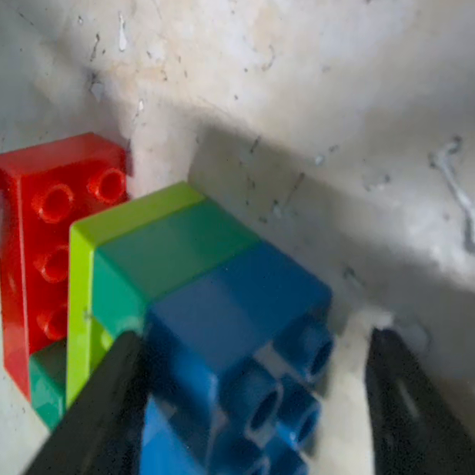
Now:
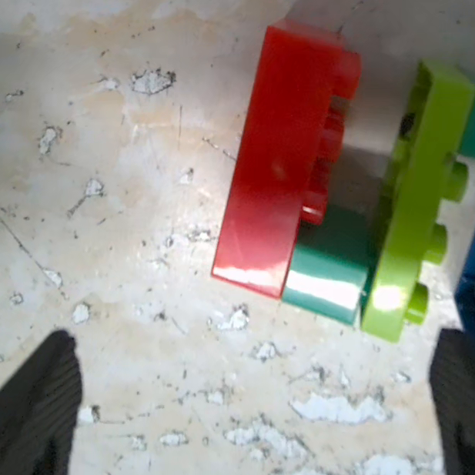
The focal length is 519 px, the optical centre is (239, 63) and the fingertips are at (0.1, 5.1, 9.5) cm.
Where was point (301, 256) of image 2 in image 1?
[35, 369]
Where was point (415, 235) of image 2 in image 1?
[75, 382]
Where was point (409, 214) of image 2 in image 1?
[72, 361]
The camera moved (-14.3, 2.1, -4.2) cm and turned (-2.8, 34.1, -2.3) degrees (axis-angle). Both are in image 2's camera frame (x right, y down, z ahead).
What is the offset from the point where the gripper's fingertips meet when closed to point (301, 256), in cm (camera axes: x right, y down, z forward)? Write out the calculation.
Match in image 1: (35, 369)
Lens distortion: small
Without the rotation = (35, 369) rotated by (2.8, -34.1, 2.3) degrees = (-519, 495)
Shift in x = -519 - 301 = -820 px
Pixels from centre = -519 - 239 = -758 px
Depth = (focal length * move right - pixels from centre * move ahead) / shift = (519 * (-14.3) - (-758) * (-4.2)) / (-820) = (-7421.7 - 3183.6) / (-820) = -10605.3 / (-820) = 12.9 cm
Right of the camera ~ 1.5 cm
Down from the camera ~ 4.5 cm
Offset = (right, down, depth) - fingertips = (1.5, 4.5, 12.9) - (0.1, 5.1, 9.5) = (1.4, -0.6, 3.4) cm
Between the fingers? no
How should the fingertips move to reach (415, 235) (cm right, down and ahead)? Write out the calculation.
Match in image 1: (75, 382)
Lens distortion: small
Without the rotation = (75, 382) rotated by (2.8, -34.1, 2.3) degrees = (-421, 487)
Shift in x = -421 - 415 = -836 px
Pixels from centre = -421 - 239 = -660 px
Depth = (focal length * move right - pixels from centre * move ahead) / shift = (519 * (-14.3) - (-660) * (-4.2)) / (-836) = (-7421.7 - 2772) / (-836) = -10193.7 / (-836) = 12.2 cm
Right of the camera ~ 4.1 cm
Down from the camera ~ 3.8 cm
Offset = (right, down, depth) - fingertips = (4.1, 3.8, 12.2) - (0.1, 5.1, 9.5) = (4.0, -1.3, 2.7) cm
Between the fingers? no
